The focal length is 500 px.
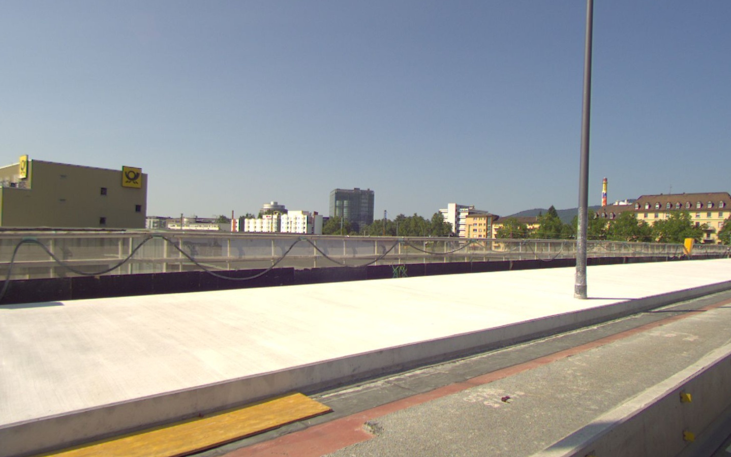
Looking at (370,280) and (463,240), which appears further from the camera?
(463,240)

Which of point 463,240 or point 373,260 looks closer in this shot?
point 373,260

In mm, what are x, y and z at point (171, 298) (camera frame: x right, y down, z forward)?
(-3423, 1191, 8691)

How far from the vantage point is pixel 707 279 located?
16847 millimetres

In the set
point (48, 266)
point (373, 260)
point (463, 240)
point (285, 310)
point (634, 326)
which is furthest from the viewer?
point (463, 240)

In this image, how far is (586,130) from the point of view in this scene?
11.1m

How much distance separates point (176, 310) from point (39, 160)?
85.5 meters

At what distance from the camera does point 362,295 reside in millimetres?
10093

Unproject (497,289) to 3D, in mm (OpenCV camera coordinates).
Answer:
(3026, 1354, 11822)

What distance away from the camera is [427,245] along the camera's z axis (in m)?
16.3

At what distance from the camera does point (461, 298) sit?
406 inches

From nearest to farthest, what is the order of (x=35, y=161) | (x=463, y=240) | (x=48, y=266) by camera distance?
(x=48, y=266)
(x=463, y=240)
(x=35, y=161)

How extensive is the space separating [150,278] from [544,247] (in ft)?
52.9

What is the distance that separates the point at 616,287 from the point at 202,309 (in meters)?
10.6

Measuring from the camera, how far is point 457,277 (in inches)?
560

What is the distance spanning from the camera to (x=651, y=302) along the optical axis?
11.9 metres

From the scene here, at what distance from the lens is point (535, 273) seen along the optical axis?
1677 centimetres

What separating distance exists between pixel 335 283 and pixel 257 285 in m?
1.81

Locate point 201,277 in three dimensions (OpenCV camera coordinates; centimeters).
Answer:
(-350, 101, 1055)

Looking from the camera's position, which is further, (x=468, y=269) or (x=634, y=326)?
(x=468, y=269)

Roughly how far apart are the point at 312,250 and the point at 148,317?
597 centimetres

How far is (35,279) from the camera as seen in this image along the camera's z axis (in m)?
8.43

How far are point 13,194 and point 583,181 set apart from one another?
86164 millimetres
